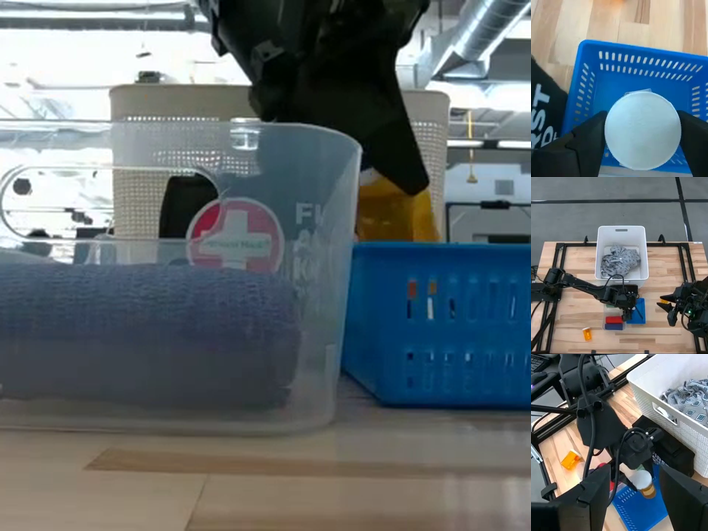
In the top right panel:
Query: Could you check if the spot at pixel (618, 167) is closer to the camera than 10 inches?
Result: Yes
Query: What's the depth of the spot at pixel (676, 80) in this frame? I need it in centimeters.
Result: ~20.9 centimeters
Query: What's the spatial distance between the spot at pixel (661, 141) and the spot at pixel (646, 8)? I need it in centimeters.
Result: ~22.1 centimeters
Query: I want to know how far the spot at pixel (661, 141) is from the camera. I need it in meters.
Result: ~0.088 meters
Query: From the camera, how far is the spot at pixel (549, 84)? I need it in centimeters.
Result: ~11.6 centimeters
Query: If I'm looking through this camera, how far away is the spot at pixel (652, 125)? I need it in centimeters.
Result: ~8.9 centimeters
